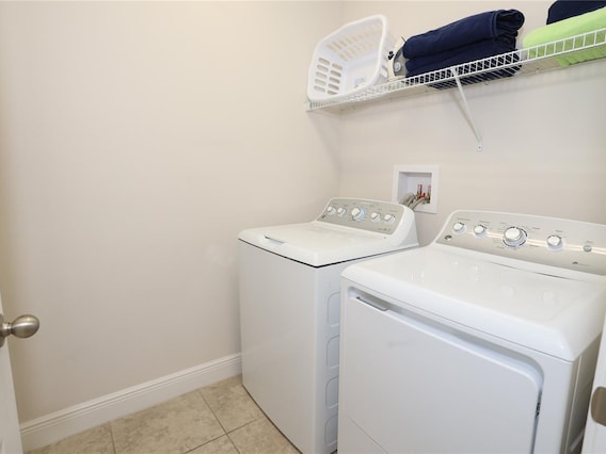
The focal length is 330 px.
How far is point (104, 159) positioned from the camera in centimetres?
147

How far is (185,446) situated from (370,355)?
1.03 meters

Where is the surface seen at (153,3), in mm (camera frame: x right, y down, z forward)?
(-665, -992, 1487)

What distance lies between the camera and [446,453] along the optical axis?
2.79 ft

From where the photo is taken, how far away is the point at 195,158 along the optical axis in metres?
1.68

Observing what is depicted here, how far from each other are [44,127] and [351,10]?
70.4 inches

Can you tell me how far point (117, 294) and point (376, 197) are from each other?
4.73ft

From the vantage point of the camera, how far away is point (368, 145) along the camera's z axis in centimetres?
200

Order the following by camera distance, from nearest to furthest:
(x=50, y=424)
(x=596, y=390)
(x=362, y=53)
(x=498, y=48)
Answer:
(x=596, y=390), (x=498, y=48), (x=50, y=424), (x=362, y=53)

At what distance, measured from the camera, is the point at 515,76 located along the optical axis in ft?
4.37

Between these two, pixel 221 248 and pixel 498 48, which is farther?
pixel 221 248

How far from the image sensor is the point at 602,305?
2.61ft

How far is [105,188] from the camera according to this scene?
58.4 inches

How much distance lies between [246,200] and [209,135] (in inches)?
15.5

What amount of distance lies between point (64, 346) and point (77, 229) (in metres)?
0.52

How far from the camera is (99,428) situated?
1571 millimetres

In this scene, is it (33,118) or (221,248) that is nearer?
(33,118)

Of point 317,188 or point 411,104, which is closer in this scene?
point 411,104

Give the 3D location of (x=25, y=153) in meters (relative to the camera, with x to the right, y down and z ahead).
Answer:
(-1.08, -0.28, 1.31)

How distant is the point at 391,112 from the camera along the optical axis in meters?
1.84

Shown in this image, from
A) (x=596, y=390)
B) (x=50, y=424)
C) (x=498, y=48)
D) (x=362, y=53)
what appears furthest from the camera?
(x=362, y=53)

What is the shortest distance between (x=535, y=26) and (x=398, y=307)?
1.23 m

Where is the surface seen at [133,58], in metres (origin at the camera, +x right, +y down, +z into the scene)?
(-0.75, -0.75, 1.48)
